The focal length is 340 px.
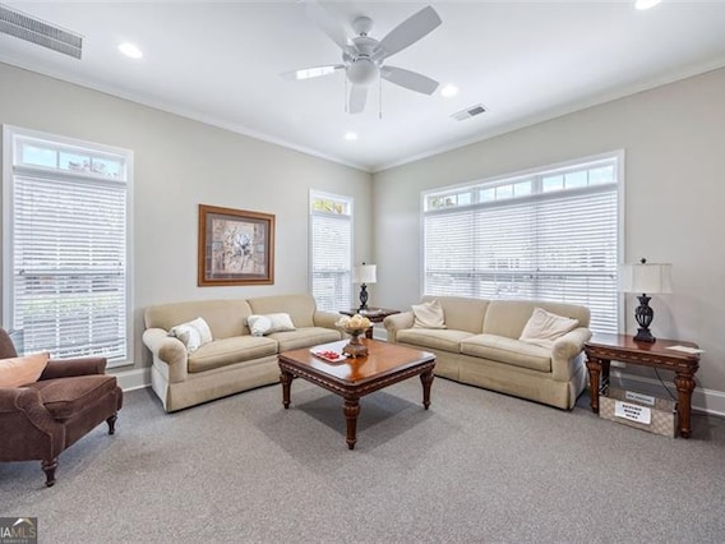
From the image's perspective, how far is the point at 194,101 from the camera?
12.7 ft

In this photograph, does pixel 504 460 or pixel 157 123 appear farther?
pixel 157 123

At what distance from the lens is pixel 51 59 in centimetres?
311

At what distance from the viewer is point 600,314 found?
377cm

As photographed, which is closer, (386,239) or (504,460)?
(504,460)

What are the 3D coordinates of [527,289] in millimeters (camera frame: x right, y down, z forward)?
(2157, 223, 4393)

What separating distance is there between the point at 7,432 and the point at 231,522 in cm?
148

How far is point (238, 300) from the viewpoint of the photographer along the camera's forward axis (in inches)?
174

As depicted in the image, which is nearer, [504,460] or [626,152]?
[504,460]

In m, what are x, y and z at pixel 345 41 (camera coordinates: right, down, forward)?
(-0.12, -1.60, 2.35)

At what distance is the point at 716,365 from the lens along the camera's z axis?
3.04 meters

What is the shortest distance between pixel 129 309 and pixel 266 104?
275 cm

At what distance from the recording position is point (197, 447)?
8.26 feet

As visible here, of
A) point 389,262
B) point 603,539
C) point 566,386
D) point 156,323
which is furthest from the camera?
point 389,262

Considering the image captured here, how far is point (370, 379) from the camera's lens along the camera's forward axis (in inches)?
102

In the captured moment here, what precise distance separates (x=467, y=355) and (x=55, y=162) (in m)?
4.62

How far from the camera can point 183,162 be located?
4.11 metres

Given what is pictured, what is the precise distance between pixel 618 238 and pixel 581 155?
104 cm

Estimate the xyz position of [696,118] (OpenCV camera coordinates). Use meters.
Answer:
(3.14, -1.45, 3.15)

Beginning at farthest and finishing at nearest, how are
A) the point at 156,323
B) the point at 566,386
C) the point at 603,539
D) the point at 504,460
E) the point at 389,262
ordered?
the point at 389,262, the point at 156,323, the point at 566,386, the point at 504,460, the point at 603,539

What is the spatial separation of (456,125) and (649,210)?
7.80 ft

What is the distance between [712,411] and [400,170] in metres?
4.88

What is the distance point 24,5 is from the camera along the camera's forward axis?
2.46 meters
